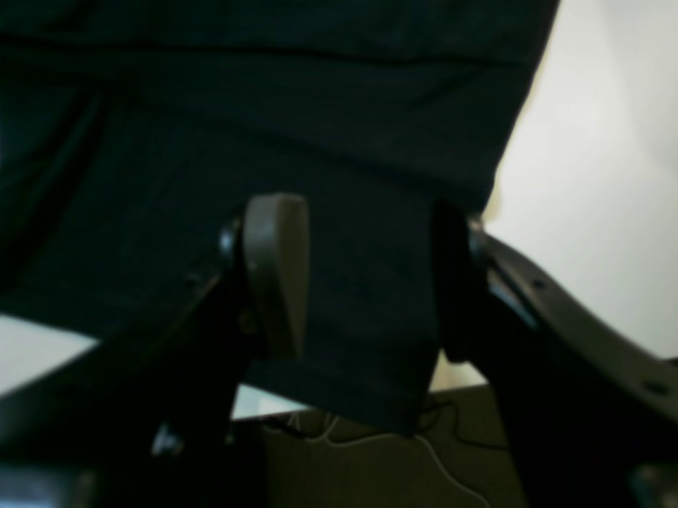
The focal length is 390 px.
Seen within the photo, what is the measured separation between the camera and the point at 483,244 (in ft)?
0.283

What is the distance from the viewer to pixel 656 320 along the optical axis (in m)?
0.180

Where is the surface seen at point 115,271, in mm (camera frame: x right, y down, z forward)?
(-91, 7, 165)

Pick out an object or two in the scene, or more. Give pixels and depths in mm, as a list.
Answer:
- sleeve cloth [268,106]: 186 mm

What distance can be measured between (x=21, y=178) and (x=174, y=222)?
62 mm

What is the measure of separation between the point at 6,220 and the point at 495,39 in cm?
24.4

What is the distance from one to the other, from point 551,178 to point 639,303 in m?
0.076

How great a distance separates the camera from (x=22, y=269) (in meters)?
0.161

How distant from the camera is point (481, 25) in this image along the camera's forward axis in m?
0.206

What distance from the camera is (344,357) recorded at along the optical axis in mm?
165

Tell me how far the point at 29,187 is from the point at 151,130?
53 millimetres

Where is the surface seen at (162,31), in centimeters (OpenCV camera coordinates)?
(-8.3, -10.5, 18.9)

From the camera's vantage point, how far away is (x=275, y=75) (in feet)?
0.622

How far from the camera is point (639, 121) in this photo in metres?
0.203

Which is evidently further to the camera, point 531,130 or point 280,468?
point 280,468

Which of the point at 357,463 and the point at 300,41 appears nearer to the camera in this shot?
the point at 300,41

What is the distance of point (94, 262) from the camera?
16.5cm

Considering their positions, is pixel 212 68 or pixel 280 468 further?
pixel 280 468
